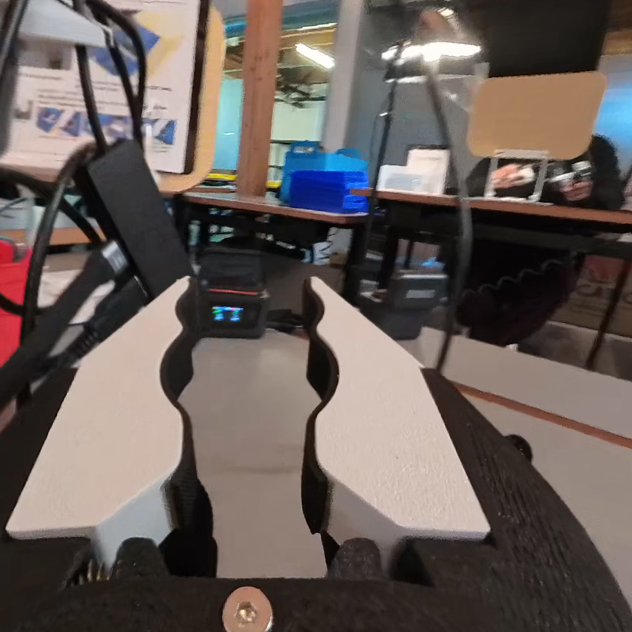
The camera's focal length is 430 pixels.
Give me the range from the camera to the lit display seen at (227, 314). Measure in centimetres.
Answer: 45.7
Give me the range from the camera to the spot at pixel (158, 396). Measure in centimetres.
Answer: 8.2
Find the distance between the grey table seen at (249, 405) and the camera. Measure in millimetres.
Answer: 338
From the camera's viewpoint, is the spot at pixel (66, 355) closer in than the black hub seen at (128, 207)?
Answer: yes
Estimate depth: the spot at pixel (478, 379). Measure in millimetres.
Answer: 461
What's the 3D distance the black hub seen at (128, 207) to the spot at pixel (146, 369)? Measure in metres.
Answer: 0.086
